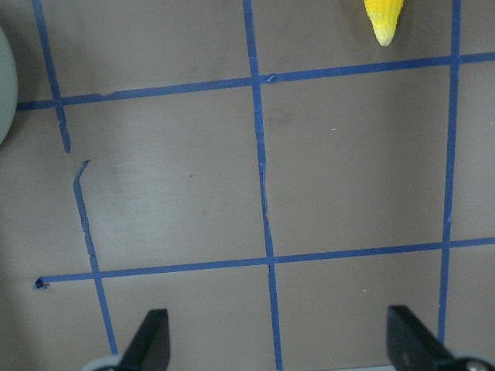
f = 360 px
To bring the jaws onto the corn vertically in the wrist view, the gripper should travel 8.3 in up.
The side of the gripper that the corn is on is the right.
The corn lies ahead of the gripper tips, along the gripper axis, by 10.0 in.
